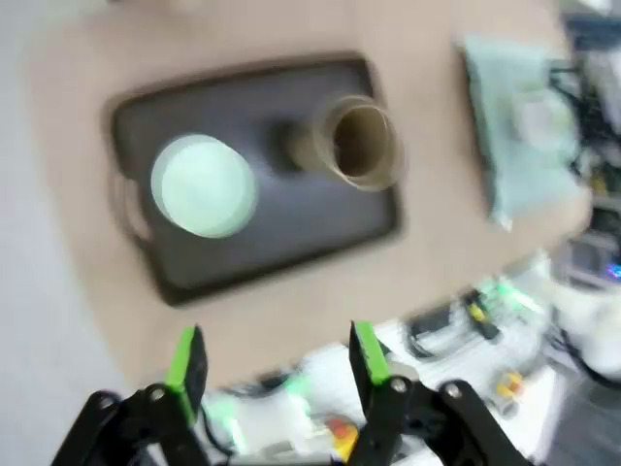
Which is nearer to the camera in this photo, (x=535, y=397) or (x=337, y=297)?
(x=337, y=297)

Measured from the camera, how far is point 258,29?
1.452ft

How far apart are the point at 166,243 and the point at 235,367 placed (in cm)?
22.5

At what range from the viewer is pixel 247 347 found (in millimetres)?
530

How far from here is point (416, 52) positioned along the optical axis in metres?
0.525

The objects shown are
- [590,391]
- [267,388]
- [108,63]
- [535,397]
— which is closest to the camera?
[108,63]

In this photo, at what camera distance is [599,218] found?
199.4 cm

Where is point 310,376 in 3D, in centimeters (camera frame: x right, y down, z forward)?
(1.8, 29.9, 73.9)

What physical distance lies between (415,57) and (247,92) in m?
0.297

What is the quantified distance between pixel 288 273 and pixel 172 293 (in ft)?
0.556

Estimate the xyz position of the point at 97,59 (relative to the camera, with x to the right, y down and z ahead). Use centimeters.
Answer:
(-28.3, -24.9, 38.3)

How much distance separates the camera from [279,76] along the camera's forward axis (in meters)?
0.463

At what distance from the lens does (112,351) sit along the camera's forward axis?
469 millimetres

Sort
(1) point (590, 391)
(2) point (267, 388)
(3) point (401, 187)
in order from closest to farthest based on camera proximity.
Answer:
(3) point (401, 187)
(2) point (267, 388)
(1) point (590, 391)

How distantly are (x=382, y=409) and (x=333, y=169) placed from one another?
0.279 meters

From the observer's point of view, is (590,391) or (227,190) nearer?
(227,190)

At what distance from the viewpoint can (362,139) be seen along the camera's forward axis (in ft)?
1.336

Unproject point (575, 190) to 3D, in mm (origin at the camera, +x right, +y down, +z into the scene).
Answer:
(723, -132, 731)

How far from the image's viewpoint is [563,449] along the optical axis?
2.345m

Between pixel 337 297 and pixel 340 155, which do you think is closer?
pixel 340 155

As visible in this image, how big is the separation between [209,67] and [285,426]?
24.26 inches

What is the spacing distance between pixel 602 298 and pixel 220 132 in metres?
0.971

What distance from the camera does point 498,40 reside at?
577 millimetres
